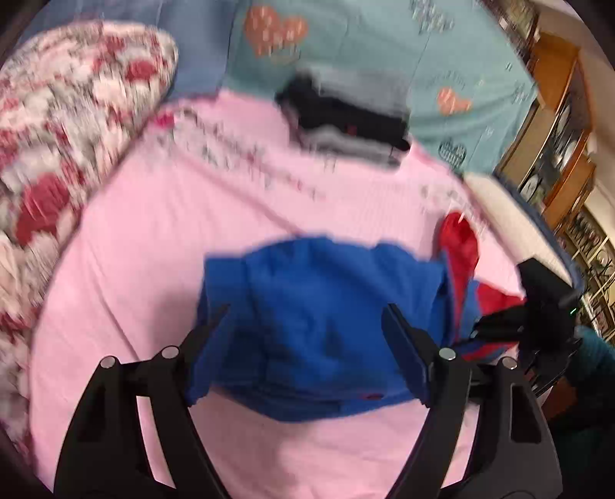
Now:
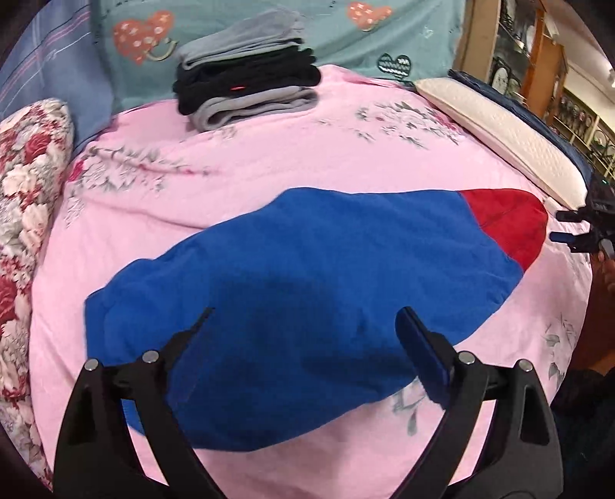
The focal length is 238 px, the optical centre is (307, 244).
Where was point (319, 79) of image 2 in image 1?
[405, 150]
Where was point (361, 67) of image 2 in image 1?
[427, 145]
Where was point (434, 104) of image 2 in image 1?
[473, 198]
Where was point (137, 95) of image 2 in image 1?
[240, 80]
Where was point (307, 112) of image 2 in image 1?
[388, 175]
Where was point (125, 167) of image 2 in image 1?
[227, 147]
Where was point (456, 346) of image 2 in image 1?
hidden
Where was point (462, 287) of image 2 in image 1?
hidden
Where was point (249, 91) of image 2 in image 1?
[355, 137]
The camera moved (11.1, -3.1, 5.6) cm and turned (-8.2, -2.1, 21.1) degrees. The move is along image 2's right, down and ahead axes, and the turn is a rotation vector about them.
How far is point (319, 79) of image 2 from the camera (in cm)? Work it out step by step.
In image 1: (405, 150)
Lens distortion: too large to triangulate
Depth by eye: about 36.8 cm
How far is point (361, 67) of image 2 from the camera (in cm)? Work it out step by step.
In image 1: (427, 145)
Lens distortion: too large to triangulate
Depth by eye: about 57.9 cm
